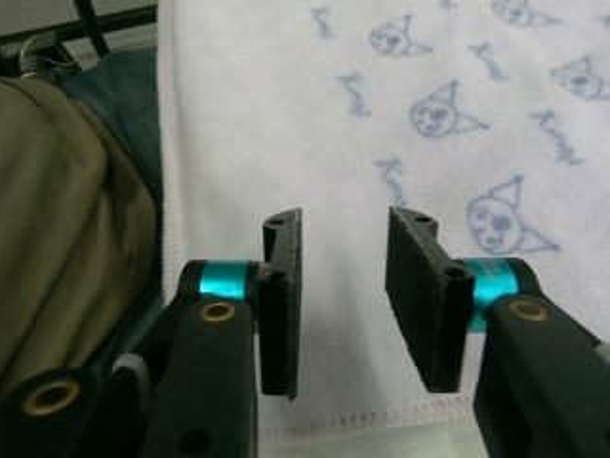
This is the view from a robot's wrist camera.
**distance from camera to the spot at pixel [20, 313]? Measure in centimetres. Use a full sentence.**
Along the camera's viewing axis, the spot at pixel [20, 313] is 20.9 centimetres out.

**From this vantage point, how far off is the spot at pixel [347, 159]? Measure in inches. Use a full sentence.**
The distance between the lens and the spot at pixel [347, 159] is 7.6 inches.

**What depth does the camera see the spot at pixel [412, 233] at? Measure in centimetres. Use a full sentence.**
The estimated depth of the spot at pixel [412, 233] from the camera is 9.5 centimetres.

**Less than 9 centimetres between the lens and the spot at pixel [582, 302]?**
No

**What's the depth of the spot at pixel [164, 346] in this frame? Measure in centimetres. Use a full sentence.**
Looking through the camera, the spot at pixel [164, 346] is about 7.2 centimetres away.

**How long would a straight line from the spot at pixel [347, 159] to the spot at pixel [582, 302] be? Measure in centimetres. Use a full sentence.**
The distance separating the spot at pixel [347, 159] and the spot at pixel [582, 302] is roughly 11.3 centimetres.

